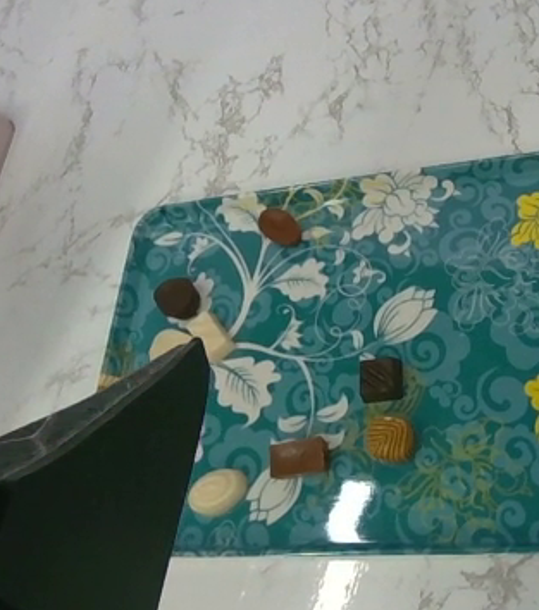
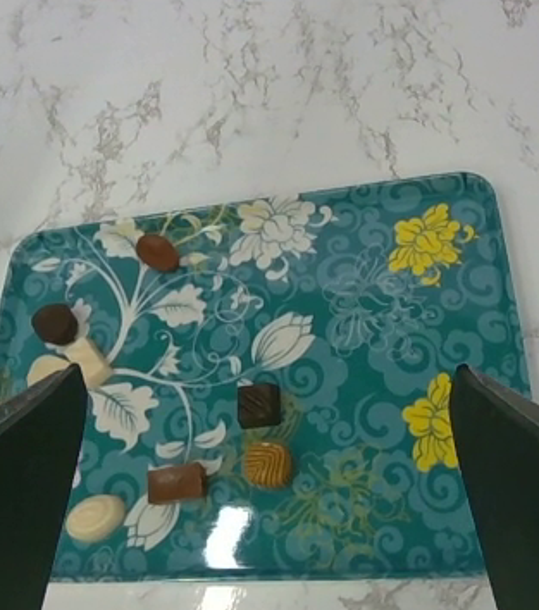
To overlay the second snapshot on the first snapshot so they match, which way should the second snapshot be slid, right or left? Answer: right
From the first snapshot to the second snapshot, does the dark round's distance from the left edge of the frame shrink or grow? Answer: shrink
